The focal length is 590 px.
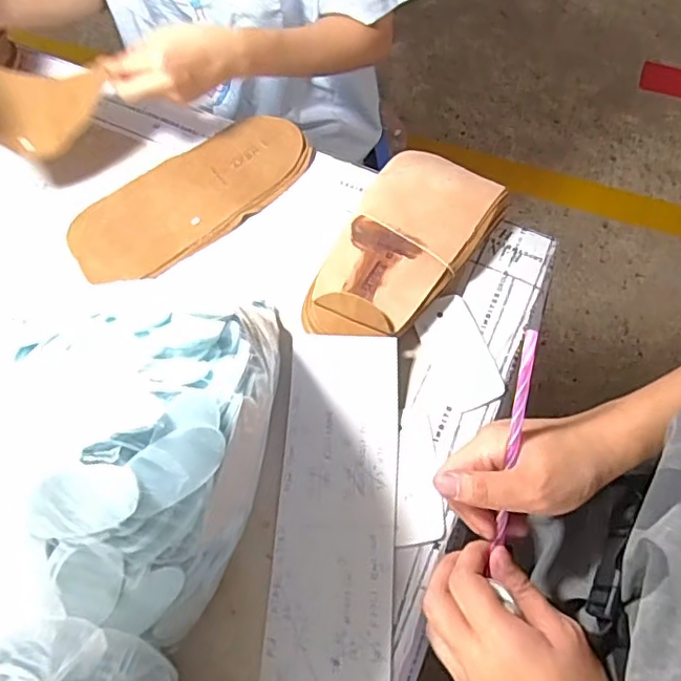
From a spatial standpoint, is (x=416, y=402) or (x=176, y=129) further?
(x=176, y=129)

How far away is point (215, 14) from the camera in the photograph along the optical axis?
70.0cm

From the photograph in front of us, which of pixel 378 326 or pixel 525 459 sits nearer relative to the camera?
pixel 525 459

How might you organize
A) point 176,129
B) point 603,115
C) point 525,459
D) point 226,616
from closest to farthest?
point 525,459
point 226,616
point 176,129
point 603,115

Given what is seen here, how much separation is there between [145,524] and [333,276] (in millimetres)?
283

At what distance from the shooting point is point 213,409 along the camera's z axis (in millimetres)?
354

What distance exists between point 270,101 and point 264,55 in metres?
0.214

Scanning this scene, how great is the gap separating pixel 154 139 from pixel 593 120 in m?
1.526

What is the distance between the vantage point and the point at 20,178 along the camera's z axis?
691mm

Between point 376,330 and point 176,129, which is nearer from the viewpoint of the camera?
point 376,330

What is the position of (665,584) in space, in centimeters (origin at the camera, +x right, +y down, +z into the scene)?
(17.0, 12.5, 31.7)

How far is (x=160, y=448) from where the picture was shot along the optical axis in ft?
1.099

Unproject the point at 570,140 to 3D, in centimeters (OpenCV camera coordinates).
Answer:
(71.5, -62.3, 171.4)

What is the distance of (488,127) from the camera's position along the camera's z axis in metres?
1.785

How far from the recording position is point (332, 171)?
0.644 meters

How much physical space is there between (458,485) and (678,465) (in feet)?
0.442

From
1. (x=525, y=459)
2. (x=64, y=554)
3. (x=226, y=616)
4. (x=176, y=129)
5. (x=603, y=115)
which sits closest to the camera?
(x=64, y=554)

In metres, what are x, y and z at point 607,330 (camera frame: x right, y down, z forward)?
(0.684, -0.030, 1.474)

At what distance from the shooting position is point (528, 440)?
1.303 ft

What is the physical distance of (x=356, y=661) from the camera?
0.467m

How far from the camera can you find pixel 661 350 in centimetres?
146.3

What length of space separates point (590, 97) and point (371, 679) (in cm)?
185.8

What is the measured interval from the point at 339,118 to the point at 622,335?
0.985 metres
